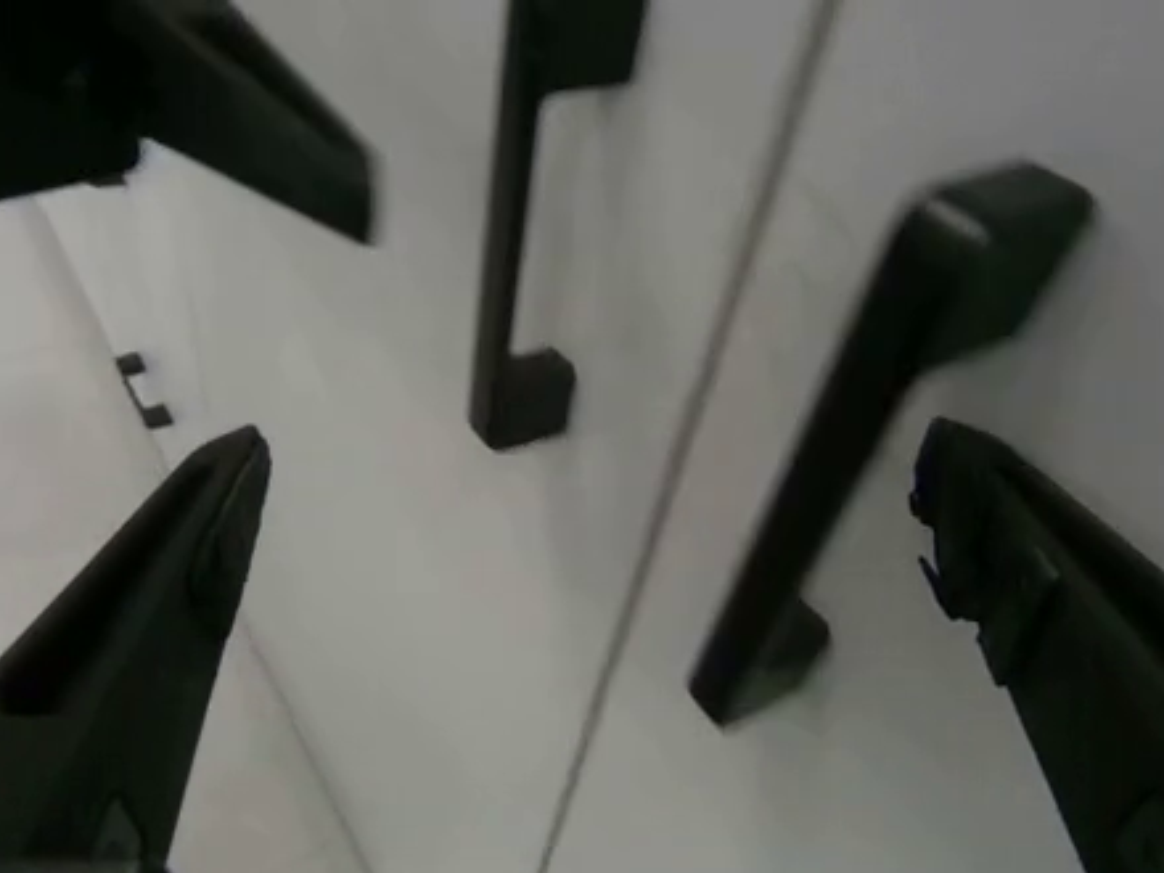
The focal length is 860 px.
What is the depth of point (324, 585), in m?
0.441
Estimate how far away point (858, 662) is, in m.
0.137
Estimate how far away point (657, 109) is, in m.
0.135
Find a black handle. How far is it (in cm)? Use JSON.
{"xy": [982, 239], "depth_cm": 7.6}
